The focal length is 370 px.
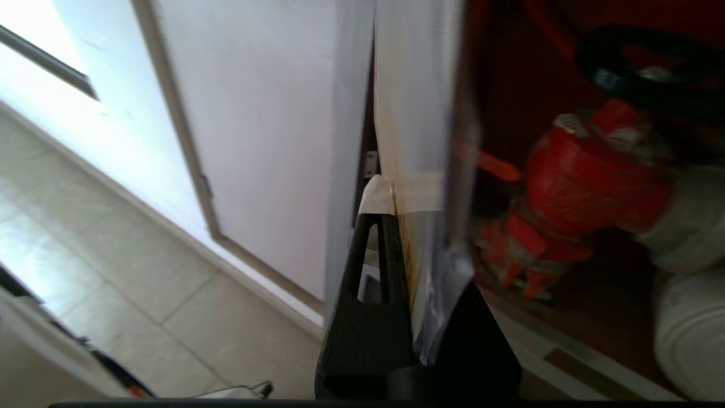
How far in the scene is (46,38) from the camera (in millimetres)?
1270

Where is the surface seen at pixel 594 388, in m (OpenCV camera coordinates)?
(0.251, 0.199, 0.394)

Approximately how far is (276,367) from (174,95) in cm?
93.1

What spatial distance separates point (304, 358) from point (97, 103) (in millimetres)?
1105

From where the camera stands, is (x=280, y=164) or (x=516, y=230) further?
(x=280, y=164)

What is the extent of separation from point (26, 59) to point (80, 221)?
0.688 metres

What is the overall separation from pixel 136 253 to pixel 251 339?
650mm

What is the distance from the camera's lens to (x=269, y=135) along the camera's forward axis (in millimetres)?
815

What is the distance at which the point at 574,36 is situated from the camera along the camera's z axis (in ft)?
1.141

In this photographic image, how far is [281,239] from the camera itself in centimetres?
111.9

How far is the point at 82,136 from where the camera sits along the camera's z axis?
1521 mm

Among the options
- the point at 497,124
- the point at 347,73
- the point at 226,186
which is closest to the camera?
the point at 347,73

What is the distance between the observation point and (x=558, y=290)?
1.399 ft

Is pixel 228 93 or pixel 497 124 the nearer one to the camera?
pixel 497 124

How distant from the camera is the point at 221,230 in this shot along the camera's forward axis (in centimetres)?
136.5

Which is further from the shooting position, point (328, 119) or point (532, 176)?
point (328, 119)

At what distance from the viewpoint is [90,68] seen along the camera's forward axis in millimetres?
1050

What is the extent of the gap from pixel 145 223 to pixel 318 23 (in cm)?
144.9

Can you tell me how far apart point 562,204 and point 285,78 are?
0.532 m

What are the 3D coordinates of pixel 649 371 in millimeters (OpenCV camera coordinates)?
(297, 172, 375)

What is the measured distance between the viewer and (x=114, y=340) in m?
1.295

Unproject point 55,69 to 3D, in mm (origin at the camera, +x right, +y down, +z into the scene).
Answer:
(-1077, -474, 1268)

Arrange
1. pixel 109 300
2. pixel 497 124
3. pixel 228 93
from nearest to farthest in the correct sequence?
1. pixel 497 124
2. pixel 228 93
3. pixel 109 300
